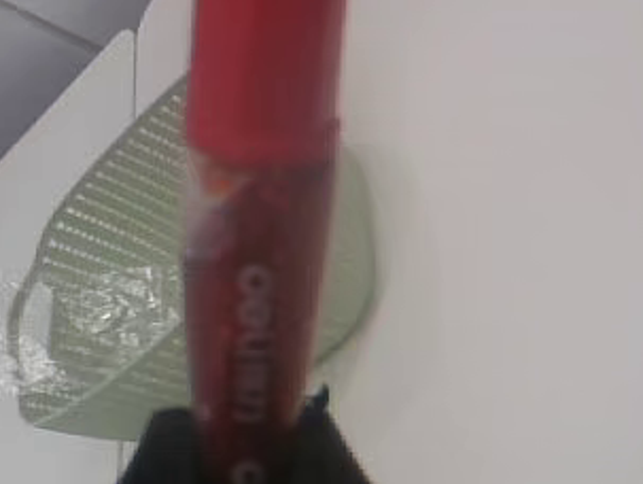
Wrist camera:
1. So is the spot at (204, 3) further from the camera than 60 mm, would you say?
yes
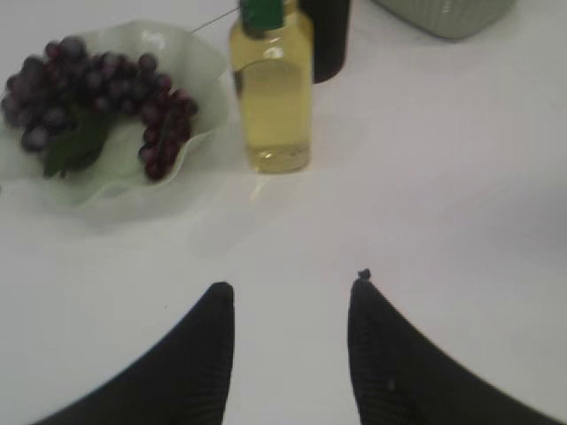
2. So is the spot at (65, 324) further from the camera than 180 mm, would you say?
yes
